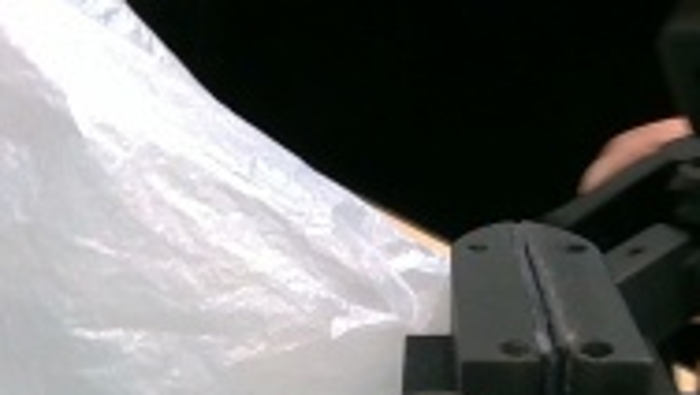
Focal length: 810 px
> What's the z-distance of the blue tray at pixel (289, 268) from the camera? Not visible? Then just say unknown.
unknown
> Camera distance of the spot at pixel (20, 385)?
139 millimetres
> Where in the image can you see the bag? Not visible? Then just say unknown.
(31, 251)
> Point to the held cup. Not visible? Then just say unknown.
unknown
